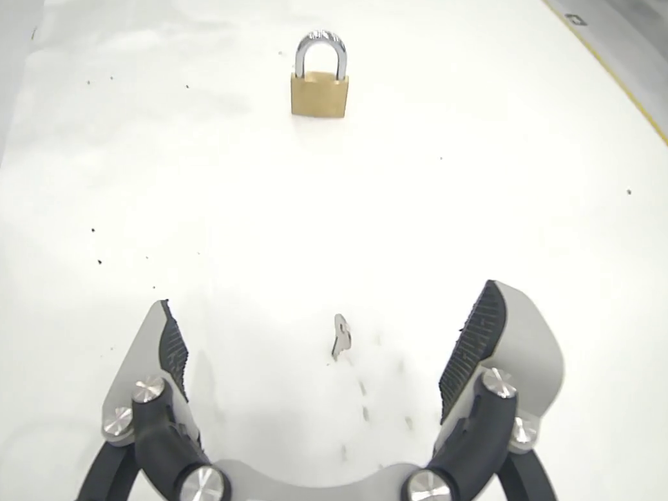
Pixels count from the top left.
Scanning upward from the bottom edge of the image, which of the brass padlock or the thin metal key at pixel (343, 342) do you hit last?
The brass padlock
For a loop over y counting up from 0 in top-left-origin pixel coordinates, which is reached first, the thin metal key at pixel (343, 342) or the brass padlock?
The brass padlock
